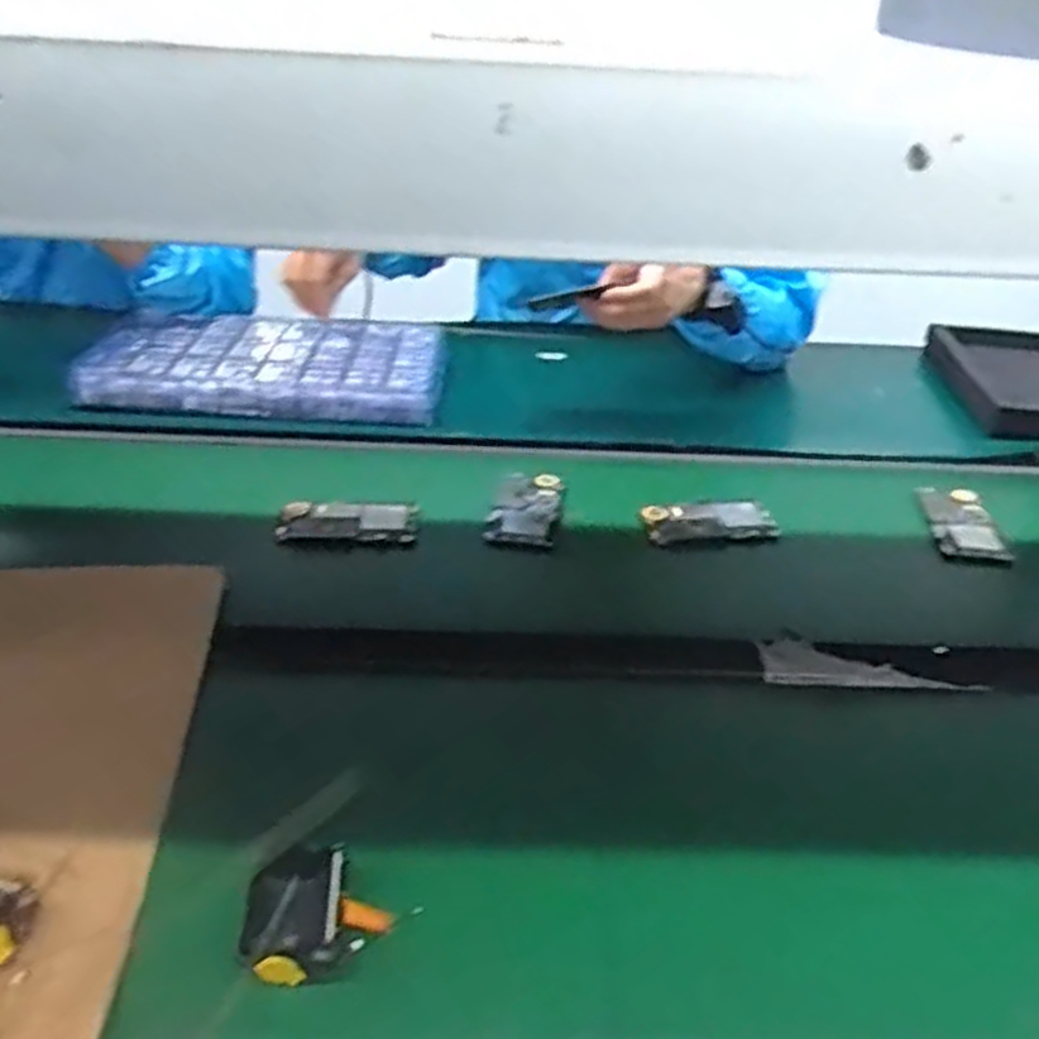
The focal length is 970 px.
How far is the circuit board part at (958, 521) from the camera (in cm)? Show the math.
Edge pixels: (916, 490), (1012, 562)
Physical size ≈ 11.8 cm
Size in pixels = √((1012 - 916)² + (562 - 490)²) = 120 px
Distance from the camera = focal length × physical size / size in pixels = 970 × 11.8 / 120 = 95.4 cm
